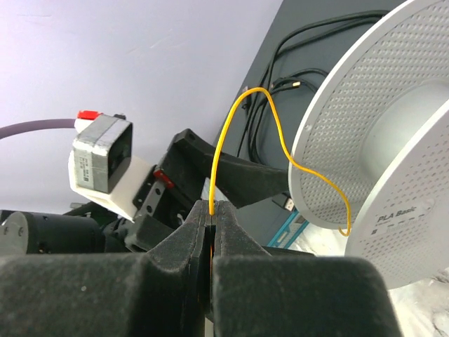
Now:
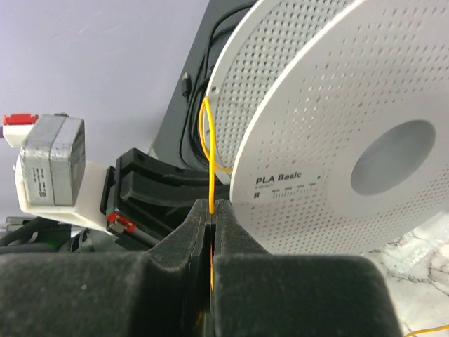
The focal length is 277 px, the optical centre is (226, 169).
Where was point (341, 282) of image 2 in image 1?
on the gripper
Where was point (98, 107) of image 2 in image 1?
[161, 115]
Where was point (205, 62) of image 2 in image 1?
[268, 77]
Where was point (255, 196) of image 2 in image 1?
moved
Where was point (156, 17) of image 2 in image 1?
[220, 33]
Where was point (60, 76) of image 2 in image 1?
[131, 86]
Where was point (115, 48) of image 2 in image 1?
[181, 61]
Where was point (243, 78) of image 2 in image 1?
[337, 102]
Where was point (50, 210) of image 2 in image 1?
moved
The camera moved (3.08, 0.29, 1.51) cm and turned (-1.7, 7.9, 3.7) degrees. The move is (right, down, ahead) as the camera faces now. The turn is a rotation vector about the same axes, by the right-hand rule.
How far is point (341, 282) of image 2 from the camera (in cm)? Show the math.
Match in image 1: it moves with the camera, so can't triangulate
Depth by eye ≈ 3.2 cm
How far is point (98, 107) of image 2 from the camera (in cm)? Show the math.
Match in image 1: (161, 115)
Lens distortion: small
Without the rotation = (161, 115) rotated by (1.7, -7.9, -3.7) degrees = (115, 110)
Parallax in x = 115 - 98 = 17 px
Pixels from centre = 115 - 226 = -111 px
Depth = (focal length * move right - pixels from centre * move ahead) / parallax = (277 * 3.08 - (-111) * 1.51) / 17 = (853.16 - (-167.61)) / 17 = 1020.77 / 17 = 60.0 cm
